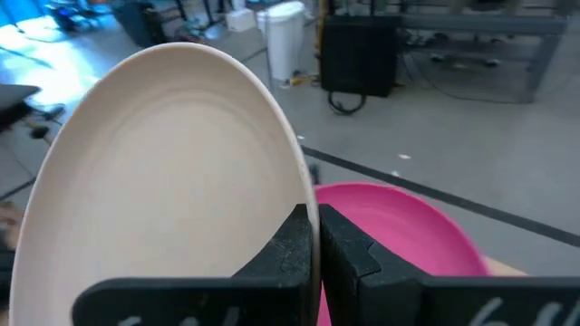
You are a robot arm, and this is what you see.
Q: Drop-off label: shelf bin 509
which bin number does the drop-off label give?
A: bin 509
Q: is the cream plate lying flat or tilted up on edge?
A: tilted up on edge
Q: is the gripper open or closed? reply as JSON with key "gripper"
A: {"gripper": "closed"}
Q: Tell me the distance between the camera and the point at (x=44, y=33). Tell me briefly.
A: 16 feet or so.
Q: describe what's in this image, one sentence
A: A black gripper at the bottom edge holds up a cream plate, with a pink plate behind it and a blurry grey floor with equipment in the background.
